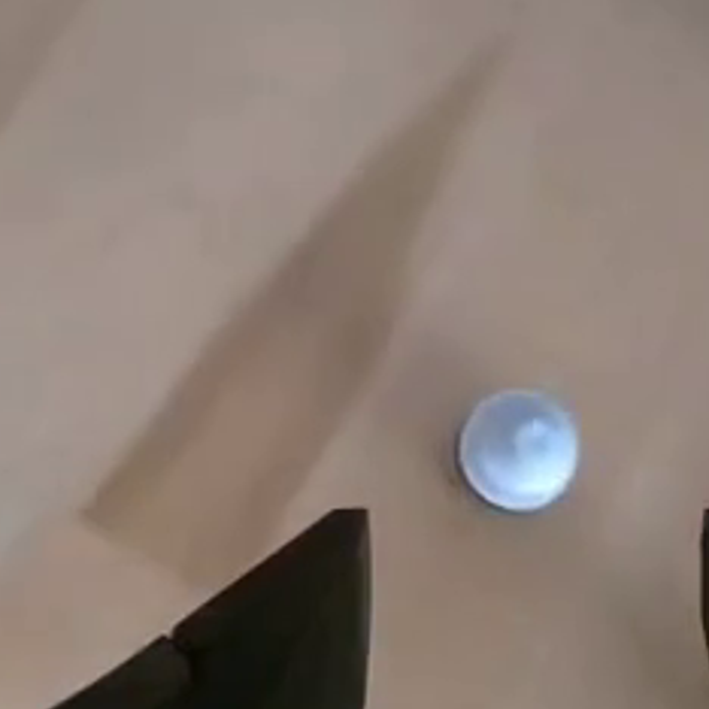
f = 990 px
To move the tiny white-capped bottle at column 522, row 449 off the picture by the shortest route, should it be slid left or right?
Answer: right
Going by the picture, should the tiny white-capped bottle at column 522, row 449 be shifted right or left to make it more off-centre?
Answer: right
